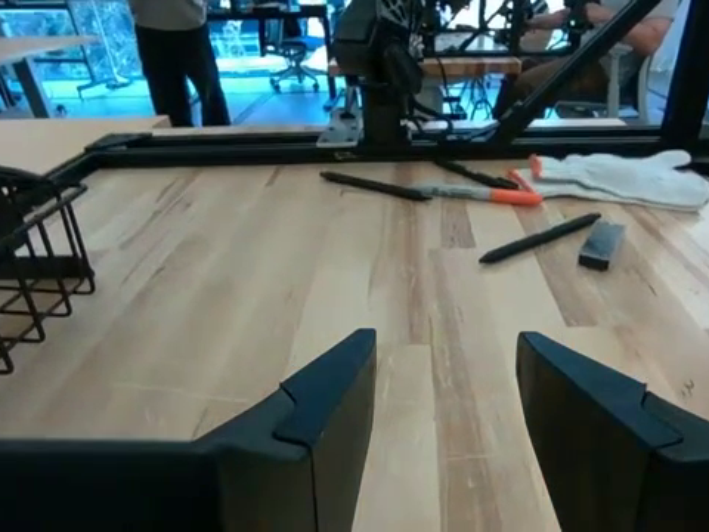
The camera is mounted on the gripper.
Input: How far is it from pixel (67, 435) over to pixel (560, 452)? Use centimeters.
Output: 26.7cm
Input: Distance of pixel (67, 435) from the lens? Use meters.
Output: 0.264m
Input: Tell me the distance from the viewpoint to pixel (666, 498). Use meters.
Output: 0.051m
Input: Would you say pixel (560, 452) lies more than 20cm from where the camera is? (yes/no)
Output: no
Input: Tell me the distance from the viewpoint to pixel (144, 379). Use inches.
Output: 11.6in
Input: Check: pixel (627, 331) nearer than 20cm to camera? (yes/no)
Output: no
